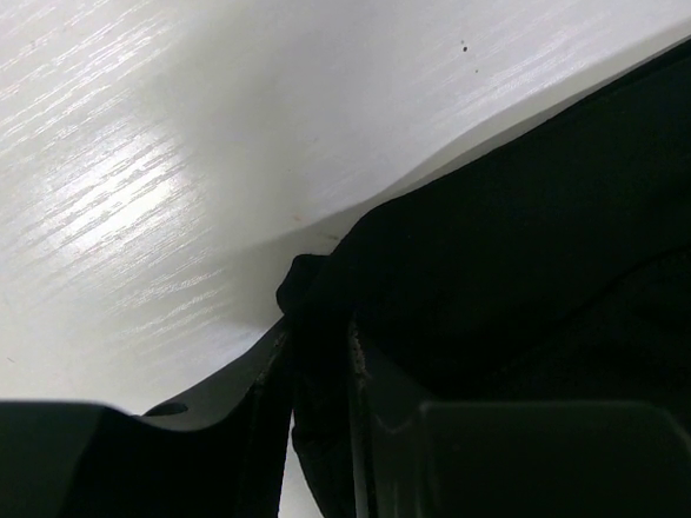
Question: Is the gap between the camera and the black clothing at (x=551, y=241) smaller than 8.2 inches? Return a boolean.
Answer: True

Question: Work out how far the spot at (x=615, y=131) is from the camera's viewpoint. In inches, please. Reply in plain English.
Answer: Depth: 5.5 inches.

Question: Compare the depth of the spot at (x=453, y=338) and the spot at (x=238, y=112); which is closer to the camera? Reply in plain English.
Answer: The spot at (x=238, y=112) sits closer.

